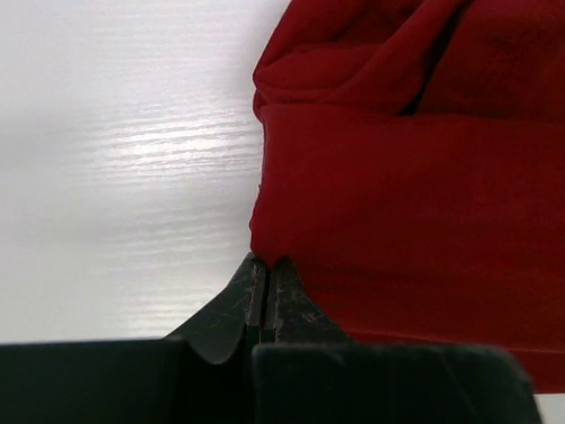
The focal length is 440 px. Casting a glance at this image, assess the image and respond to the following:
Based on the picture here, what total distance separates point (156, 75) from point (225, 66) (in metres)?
0.034

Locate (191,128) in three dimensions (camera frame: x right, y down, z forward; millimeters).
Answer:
(-45, -41, 219)

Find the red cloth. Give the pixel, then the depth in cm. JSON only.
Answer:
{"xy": [456, 186], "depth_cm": 15.6}

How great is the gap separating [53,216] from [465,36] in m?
0.210

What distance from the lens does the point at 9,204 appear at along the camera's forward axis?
0.748 feet

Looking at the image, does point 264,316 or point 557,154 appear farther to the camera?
point 557,154

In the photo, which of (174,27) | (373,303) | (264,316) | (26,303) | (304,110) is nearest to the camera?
(264,316)

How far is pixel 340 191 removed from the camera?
14.5cm

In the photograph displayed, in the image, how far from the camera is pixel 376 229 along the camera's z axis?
5.76 inches

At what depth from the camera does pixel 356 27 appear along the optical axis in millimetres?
196

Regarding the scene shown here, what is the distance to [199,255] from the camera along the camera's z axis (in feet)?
0.754

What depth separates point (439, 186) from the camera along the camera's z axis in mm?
154

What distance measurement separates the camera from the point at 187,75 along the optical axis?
21.5cm

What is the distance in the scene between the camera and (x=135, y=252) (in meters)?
0.231

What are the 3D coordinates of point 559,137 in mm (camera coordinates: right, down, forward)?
(112, -30, 174)

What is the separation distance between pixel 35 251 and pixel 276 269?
0.551ft

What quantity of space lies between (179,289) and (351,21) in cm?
15.6

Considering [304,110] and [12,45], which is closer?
[304,110]
